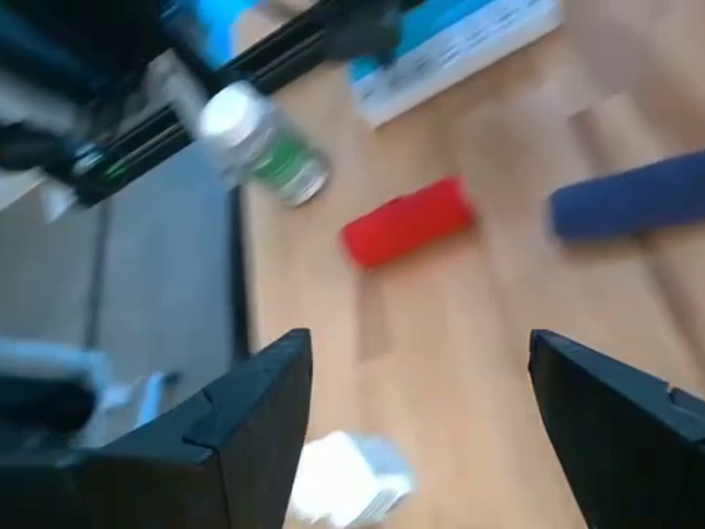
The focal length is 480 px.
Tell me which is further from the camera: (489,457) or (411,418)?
(411,418)

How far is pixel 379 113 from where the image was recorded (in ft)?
1.498

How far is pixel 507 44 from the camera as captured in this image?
1.334 feet

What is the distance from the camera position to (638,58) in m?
0.352

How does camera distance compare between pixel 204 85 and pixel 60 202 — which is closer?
pixel 204 85

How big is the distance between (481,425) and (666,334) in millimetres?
130

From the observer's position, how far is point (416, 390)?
349 mm

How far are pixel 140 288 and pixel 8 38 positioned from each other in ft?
5.315

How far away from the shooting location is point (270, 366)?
0.280 feet

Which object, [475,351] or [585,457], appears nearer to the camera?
[585,457]

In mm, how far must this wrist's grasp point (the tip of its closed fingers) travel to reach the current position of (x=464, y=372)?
242

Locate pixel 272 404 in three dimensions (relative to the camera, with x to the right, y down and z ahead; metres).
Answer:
(-0.013, 0.023, 0.078)

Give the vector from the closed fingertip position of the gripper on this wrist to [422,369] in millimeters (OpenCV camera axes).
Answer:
(35, 59, 244)

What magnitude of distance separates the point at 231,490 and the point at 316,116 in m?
0.497

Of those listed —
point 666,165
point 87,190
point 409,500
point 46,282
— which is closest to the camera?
point 666,165

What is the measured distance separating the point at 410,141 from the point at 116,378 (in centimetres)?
178.5

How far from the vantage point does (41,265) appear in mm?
2525

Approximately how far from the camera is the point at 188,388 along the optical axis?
5.366 ft

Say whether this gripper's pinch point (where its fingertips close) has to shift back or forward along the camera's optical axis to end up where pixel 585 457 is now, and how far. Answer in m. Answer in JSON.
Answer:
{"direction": "back", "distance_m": 0.028}

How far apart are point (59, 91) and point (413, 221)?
3124 millimetres

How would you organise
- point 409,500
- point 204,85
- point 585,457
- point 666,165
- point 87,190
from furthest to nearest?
point 87,190 > point 204,85 > point 409,500 > point 666,165 > point 585,457

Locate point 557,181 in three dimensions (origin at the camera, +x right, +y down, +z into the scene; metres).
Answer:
(0.155, -0.063, 0.351)

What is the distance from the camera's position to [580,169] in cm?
34.5

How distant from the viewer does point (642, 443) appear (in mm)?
65

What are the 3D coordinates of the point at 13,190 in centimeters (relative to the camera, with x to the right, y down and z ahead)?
(-202.8, -44.5, 297.3)

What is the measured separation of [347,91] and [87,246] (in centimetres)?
224.3

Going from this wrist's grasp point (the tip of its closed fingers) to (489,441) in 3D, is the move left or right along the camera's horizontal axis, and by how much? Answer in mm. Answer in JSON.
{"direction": "right", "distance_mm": 74}
